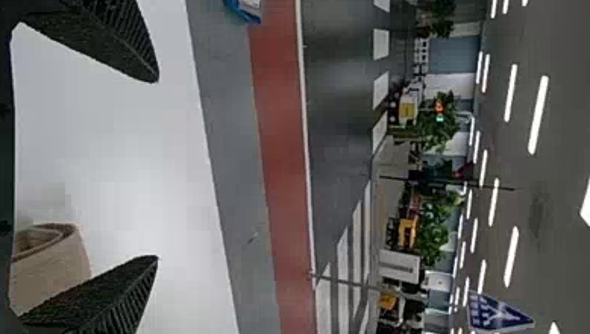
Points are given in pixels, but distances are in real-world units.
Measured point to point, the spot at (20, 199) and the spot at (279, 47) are 2.5 m apart.
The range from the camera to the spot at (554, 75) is 4.8 m.
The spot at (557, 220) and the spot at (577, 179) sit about 0.8 m from each other.
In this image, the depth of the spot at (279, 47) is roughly 2.6 m.
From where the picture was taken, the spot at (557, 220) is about 4.3 m away.
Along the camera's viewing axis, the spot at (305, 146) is 3.2 m out.
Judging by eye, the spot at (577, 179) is 3.8 m from the camera.
